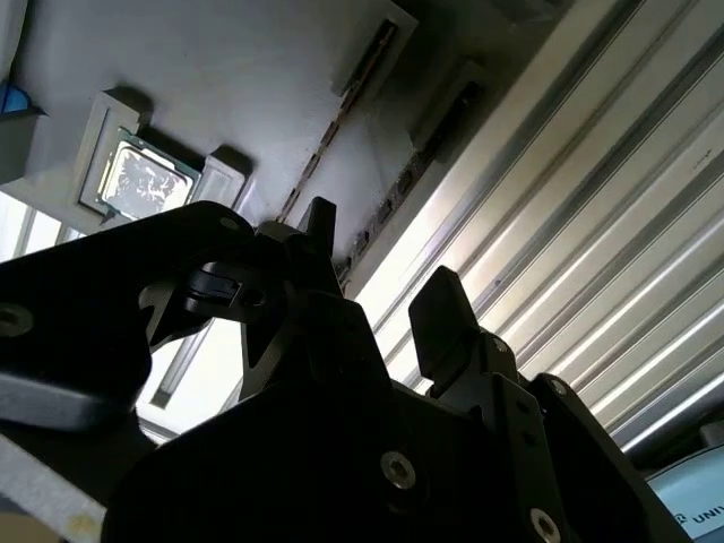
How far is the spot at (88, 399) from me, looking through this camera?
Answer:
0.062 m.
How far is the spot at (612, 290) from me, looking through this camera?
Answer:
0.224 m.
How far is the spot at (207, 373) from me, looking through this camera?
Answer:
0.261 m.
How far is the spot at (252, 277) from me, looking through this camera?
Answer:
0.103 m.
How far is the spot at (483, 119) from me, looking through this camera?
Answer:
0.188 m.
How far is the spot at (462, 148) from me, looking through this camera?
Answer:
0.194 m.
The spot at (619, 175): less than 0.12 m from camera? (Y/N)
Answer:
N.
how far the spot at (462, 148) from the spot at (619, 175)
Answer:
0.072 m.
